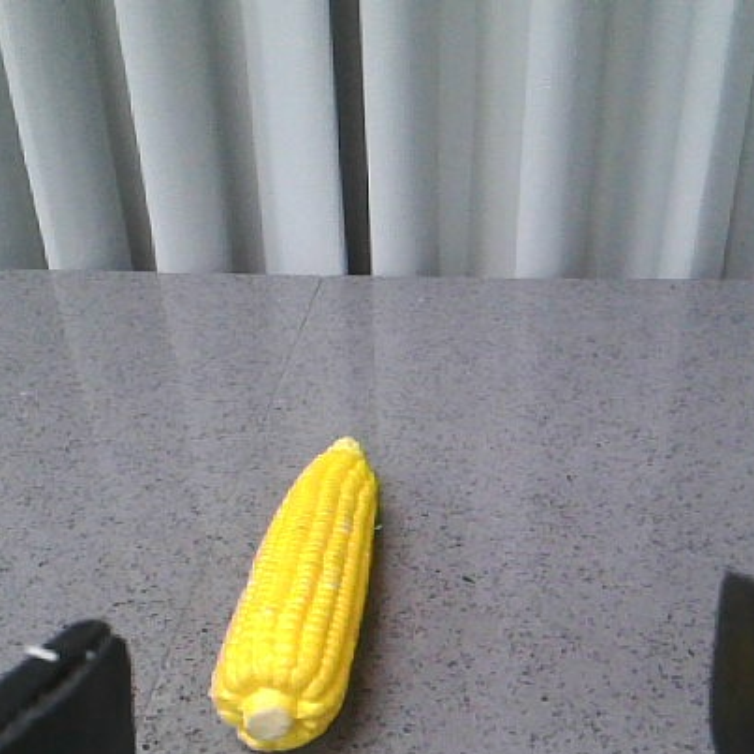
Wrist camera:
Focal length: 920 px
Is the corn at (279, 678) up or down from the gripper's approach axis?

down

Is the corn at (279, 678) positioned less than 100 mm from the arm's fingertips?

no

